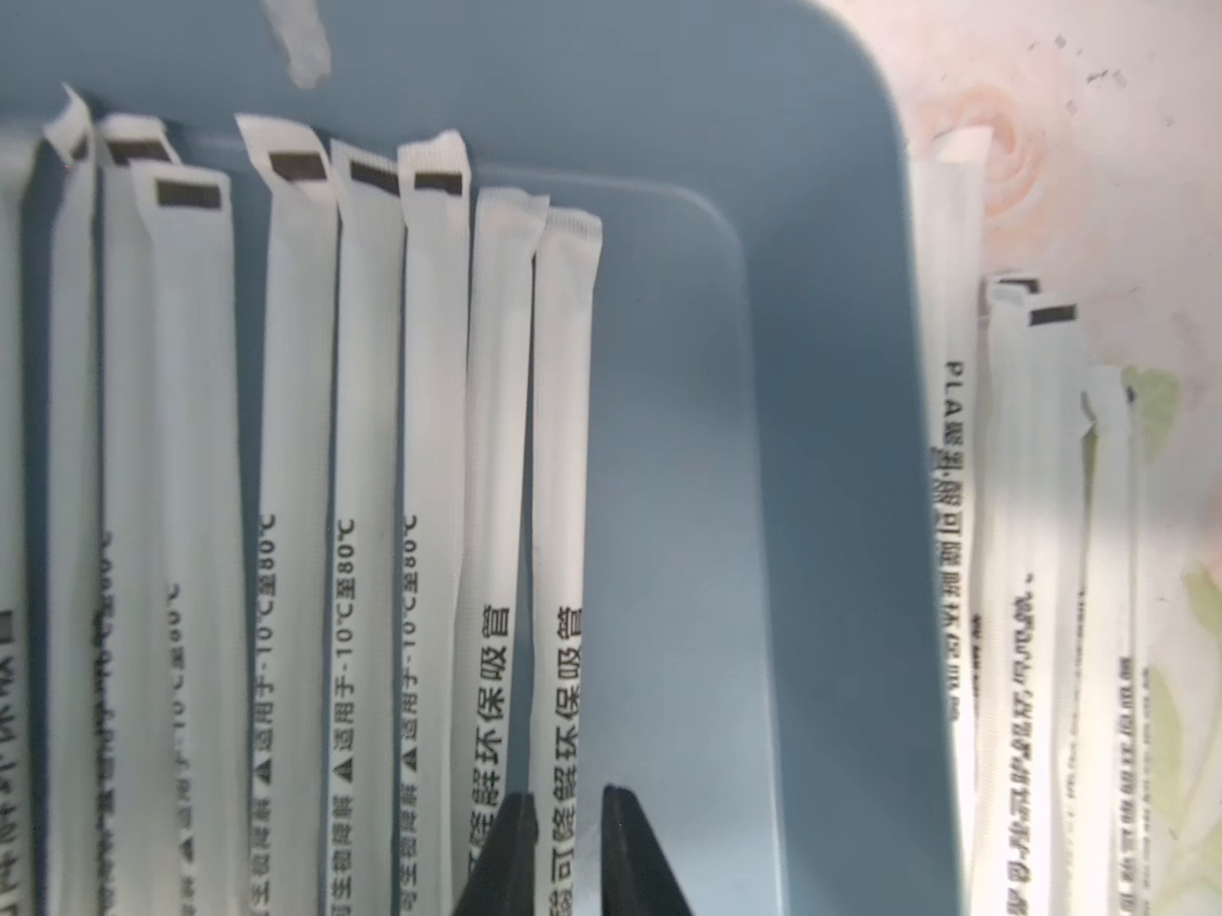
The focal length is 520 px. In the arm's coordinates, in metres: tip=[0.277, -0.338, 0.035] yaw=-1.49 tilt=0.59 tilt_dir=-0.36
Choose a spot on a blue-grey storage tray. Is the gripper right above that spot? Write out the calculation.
Blue-grey storage tray: pixel (706, 122)
Where the gripper would land: (555, 775)
Offset right in the image ≈ 0.029 m
Offset up in the image ≈ 0.123 m
Image right, in the arm's axes = (cos(yaw), sin(yaw)) = (cos(-1.49), sin(-1.49)) = (0.081, -0.997)
Image up, in the arm's axes = (-sin(yaw), cos(yaw)) = (0.997, 0.081)
Move = offset right · image right + offset up · image up = 0.029 · (0.081, -0.997) + 0.123 · (0.997, 0.081) = (0.125, -0.019) m
New position = tip + move = (0.277, -0.338) + (0.125, -0.019) = (0.402, -0.357) m
Distance to move = √(0.125² + (-0.019)²) = 0.126 m
Lined up (within 0.02 m)? 0.126 ≥ 0.02, so no
